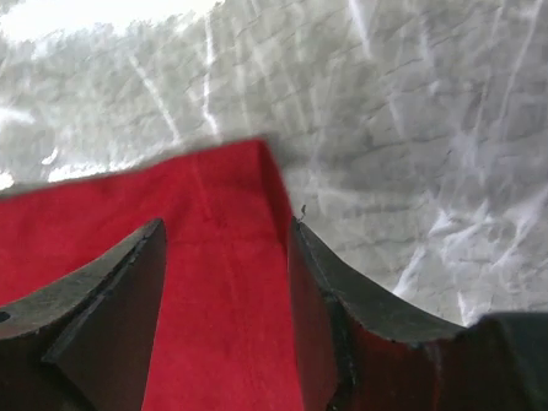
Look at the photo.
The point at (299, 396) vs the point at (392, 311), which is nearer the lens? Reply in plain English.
Depth-wise, of the point at (299, 396) and the point at (392, 311), the nearer is the point at (392, 311).
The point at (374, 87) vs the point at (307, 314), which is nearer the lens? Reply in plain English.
Depth-wise, of the point at (374, 87) and the point at (307, 314), the nearer is the point at (307, 314).
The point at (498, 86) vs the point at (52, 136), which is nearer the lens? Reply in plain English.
Depth-wise, of the point at (498, 86) and the point at (52, 136), the nearer is the point at (498, 86).
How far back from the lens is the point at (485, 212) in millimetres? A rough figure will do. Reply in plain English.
The point at (485, 212) is at a depth of 161 millimeters.
